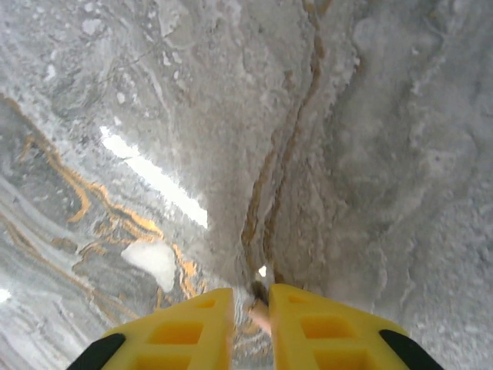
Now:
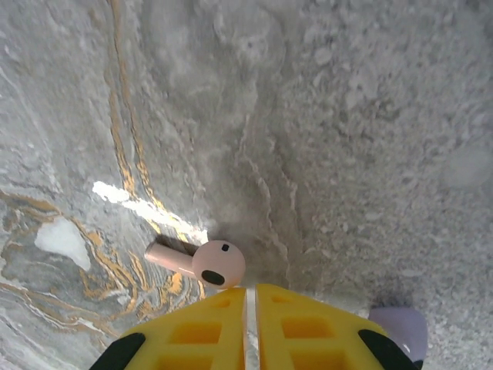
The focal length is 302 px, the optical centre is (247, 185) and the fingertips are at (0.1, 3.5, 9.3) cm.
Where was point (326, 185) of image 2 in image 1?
[444, 293]
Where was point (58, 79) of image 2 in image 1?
[220, 120]
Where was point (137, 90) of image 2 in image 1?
[301, 158]
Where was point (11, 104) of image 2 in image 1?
[156, 126]
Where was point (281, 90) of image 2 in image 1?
[445, 206]
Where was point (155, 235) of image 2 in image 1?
[254, 284]
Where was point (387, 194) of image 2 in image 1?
out of view
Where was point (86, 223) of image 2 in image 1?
[186, 253]
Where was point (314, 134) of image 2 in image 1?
[455, 250]
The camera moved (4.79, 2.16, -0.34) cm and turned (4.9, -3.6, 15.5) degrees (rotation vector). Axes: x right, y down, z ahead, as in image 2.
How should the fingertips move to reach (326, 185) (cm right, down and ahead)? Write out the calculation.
In image 1: (444, 293)
Lens distortion: small
Corrected for the turn = (444, 293) rotated by (-4.9, 3.6, -15.5) degrees = (506, 264)
Parallax in x = 506 − 326 = 180 px
Pixels from centre = 506 − 247 = 259 px
Depth = (focal length × move right − pixels from centre × move ahead) / parallax = (302 × 4.79 − 259 × (-0.34)) / 180 = (1446.58 − (-88.06)) / 180 = 1534.64 / 180 = 8.5 cm
Right of the camera = (x − centre x) × depth / focal length = (326 − 247) × 8.5 / 302 = 2.2 cm
Down from the camera = (y − centre y) × depth / focal length = (185 − 185) × 8.5 / 302 = 0.0 cm
Offset = (right, down, depth) − fingertips = (2.2, 0.0, 8.5) − (0.1, 3.5, 9.3) = (2.1, -3.5, -0.8) cm
Between the fingers? no
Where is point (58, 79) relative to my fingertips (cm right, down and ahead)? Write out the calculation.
In image 1: (220, 120)
Lens distortion: small
Corrected for the turn = (220, 120) rotated by (-4.9, 3.6, -15.5) degrees = (226, 153)
Parallax in x = 226 − 58 = 168 px
Pixels from centre = 226 − 247 = -21 px
Depth = (focal length × move right − pixels from centre × move ahead) / parallax = (302 × 4.79 − (-21) × (-0.34)) / 168 = (1446.58 − 7.14) / 168 = 1439.44 / 168 = 8.6 cm
Right of the camera ≈ -5.5 cm
Down from the camera ≈ -3.1 cm
Offset = (right, down, depth) − fingertips = (-5.5, -3.1, 8.6) − (0.1, 3.5, 9.3) = (-5.6, -6.6, -0.7) cm
Between the fingers? no
